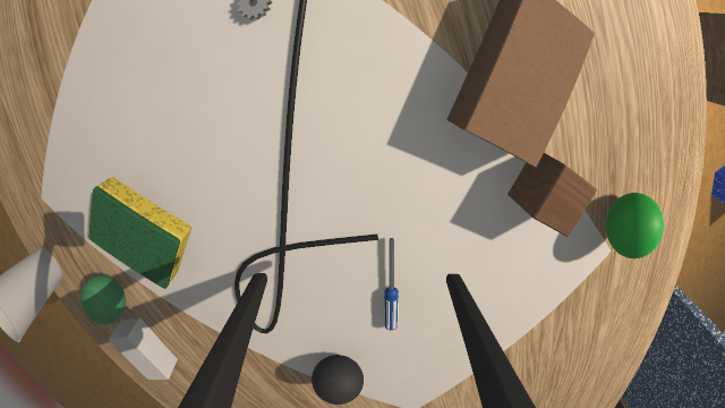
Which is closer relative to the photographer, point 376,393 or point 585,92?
point 585,92

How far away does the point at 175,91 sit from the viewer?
19.8 cm

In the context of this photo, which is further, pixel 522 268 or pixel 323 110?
pixel 522 268

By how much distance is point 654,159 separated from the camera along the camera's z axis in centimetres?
23.4

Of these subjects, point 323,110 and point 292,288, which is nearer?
point 323,110

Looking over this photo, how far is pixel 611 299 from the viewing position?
31.9 cm

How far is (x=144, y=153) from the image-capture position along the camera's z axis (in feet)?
0.709

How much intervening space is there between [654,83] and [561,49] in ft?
0.565

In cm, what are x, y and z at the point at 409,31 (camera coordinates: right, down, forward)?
(3.2, -11.9, 19.0)

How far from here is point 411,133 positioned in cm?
22.1

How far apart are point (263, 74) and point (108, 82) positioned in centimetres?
14.7

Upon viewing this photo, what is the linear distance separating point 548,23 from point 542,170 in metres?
0.109

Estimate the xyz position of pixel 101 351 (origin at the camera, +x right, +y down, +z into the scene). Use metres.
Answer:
(-1.637, 0.927, 1.300)

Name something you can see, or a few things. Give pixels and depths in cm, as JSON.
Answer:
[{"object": "box", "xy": [522, 76], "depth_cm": 16.7}, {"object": "ball", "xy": [338, 380], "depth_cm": 27.5}, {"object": "cube", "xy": [552, 194], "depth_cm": 19.5}, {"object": "gear", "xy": [255, 9], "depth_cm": 17.2}, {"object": "screwdriver", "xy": [391, 294], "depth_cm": 26.9}, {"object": "sponge", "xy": [137, 231], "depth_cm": 21.4}]

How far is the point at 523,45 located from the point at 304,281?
0.257 m

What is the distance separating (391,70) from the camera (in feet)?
0.662

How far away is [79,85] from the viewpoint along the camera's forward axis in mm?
183

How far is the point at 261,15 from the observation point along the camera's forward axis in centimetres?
18.0
